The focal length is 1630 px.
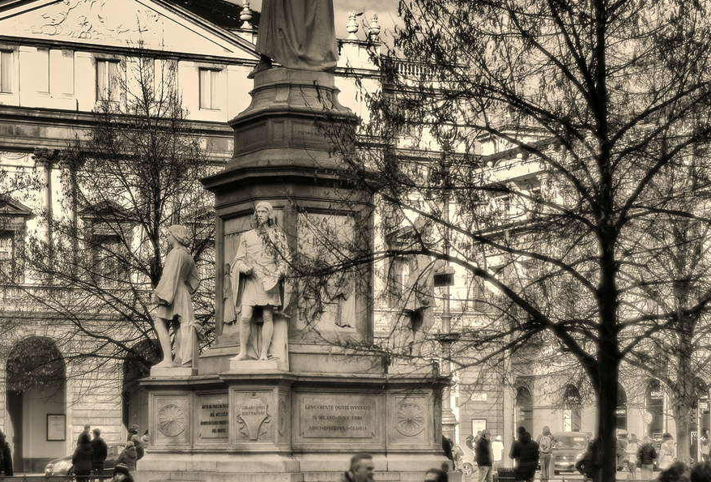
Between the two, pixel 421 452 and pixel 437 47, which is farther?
pixel 421 452

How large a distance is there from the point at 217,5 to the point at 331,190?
4367 centimetres

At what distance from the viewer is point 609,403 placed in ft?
47.2

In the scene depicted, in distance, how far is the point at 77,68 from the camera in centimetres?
5509

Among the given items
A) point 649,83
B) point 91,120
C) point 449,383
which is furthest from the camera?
point 91,120

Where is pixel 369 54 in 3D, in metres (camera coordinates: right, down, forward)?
(0.14, -1.84, 16.15)

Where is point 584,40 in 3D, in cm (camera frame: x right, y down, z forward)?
(210, -185, 1506)

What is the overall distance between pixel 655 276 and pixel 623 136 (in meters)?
1.42

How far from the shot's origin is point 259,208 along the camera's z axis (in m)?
20.3

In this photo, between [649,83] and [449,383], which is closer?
[649,83]

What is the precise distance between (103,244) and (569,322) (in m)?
23.2

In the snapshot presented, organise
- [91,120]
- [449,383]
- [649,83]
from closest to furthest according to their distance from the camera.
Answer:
1. [649,83]
2. [449,383]
3. [91,120]

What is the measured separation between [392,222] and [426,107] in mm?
1237

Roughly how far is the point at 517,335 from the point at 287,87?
232 inches

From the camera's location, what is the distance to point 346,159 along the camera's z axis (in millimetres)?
15527

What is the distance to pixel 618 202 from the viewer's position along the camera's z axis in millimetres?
15183

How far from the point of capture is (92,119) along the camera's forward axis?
48206 millimetres

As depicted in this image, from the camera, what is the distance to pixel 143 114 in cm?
3793

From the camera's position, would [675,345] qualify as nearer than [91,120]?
Yes

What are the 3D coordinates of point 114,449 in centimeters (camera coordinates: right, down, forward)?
(-734, 634, 4972)

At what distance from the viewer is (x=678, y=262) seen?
50.1ft

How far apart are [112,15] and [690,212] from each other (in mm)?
40697

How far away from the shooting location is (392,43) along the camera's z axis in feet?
51.9
